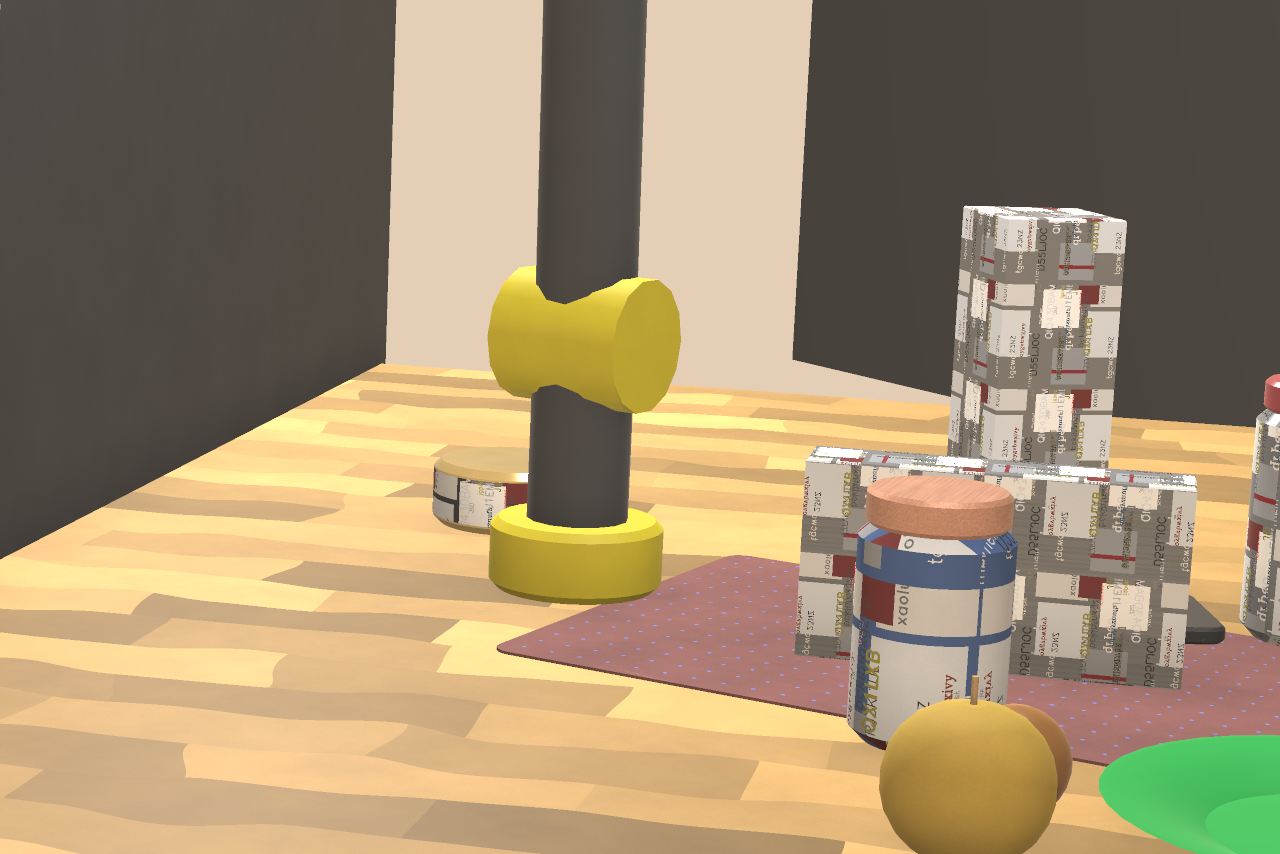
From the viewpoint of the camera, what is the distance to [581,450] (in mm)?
1300

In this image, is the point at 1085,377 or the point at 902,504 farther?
the point at 1085,377

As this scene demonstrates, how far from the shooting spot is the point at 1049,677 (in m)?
1.201

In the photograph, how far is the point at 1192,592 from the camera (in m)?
1.392

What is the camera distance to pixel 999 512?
3.481 feet

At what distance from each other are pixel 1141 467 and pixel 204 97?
64.5 centimetres

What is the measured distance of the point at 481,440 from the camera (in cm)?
173.1

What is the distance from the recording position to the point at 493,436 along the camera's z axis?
5.732ft

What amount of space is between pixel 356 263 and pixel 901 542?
95.0cm

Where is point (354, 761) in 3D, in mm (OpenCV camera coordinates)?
(-111, 129, 1037)

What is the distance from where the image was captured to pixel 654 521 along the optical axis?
4.363 ft

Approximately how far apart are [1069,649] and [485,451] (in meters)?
0.422

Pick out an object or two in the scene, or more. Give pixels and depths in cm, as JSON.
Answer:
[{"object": "jar", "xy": [929, 599], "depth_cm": 105.6}]

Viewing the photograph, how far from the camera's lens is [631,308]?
4.200 ft

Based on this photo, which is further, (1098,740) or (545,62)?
(545,62)

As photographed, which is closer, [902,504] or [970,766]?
[970,766]

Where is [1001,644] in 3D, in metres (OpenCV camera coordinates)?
(0.145, 0.087, 1.072)

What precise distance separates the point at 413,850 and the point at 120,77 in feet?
2.134
